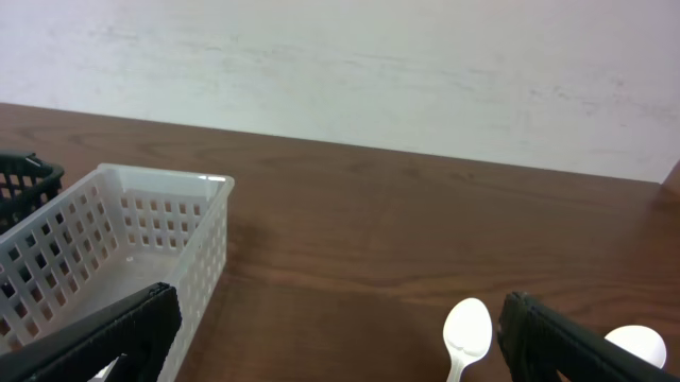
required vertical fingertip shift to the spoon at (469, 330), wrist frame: down 152 millimeters
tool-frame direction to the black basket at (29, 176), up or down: down
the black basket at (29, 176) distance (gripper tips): 341 millimeters
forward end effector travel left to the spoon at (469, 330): 138 millimeters
